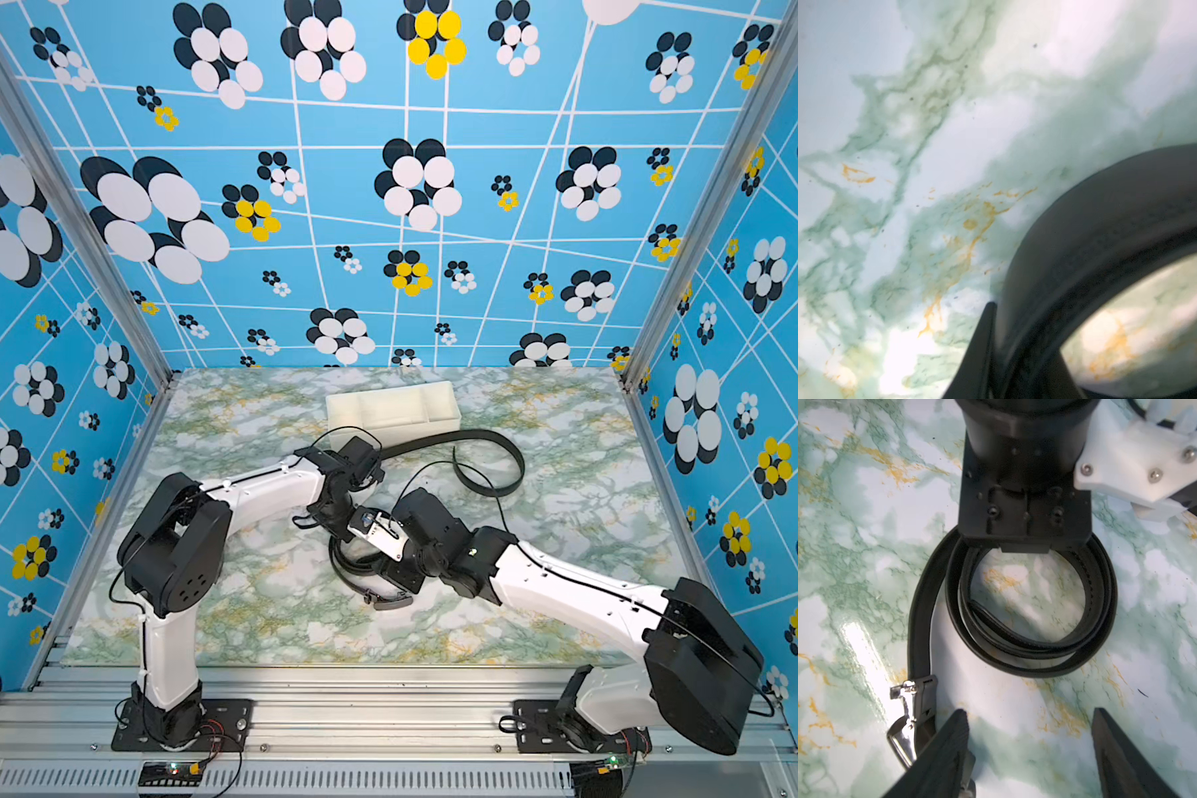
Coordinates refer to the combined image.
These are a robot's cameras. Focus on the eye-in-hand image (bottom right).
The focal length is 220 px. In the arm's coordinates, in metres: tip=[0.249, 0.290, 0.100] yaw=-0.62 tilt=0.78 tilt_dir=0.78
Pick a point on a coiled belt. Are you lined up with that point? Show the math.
Coiled belt: pixel (1024, 656)
Going straight down, the gripper lands at: (1006, 696)
Offset right in the picture ≈ 0.010 m
Offset up in the picture ≈ 0.028 m
Picture right, in the arm's axes = (cos(yaw), sin(yaw)) = (cos(-0.62), sin(-0.62)) = (0.814, -0.581)
Picture up, in the arm's axes = (-sin(yaw), cos(yaw)) = (0.581, 0.814)
Move = offset right × picture right + offset up × picture up = 0.010 × (0.814, -0.581) + 0.028 × (0.581, 0.814) = (0.024, 0.017) m
New position = tip + move = (0.249, 0.290) + (0.024, 0.017) = (0.273, 0.307) m
Distance to move = √(0.024² + 0.017²) = 0.029 m
Lined up (within 0.02 m)? 0.029 ≥ 0.02, so no
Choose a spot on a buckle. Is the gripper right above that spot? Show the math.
Buckle: pixel (907, 723)
Going straight down, the gripper lands at: (1006, 696)
Offset right in the picture ≈ -0.068 m
Offset up in the picture ≈ -0.013 m
Picture right, in the arm's axes = (cos(yaw), sin(yaw)) = (cos(-0.62), sin(-0.62)) = (0.814, -0.581)
Picture up, in the arm's axes = (-sin(yaw), cos(yaw)) = (0.581, 0.814)
Move = offset right × picture right + offset up × picture up = -0.068 × (0.814, -0.581) + (-0.013) × (0.581, 0.814) = (-0.063, 0.029) m
New position = tip + move = (0.249, 0.290) + (-0.063, 0.029) = (0.186, 0.319) m
Distance to move = √((-0.063)² + 0.029²) = 0.069 m
Lined up (within 0.02 m)? 0.069 ≥ 0.02, so no
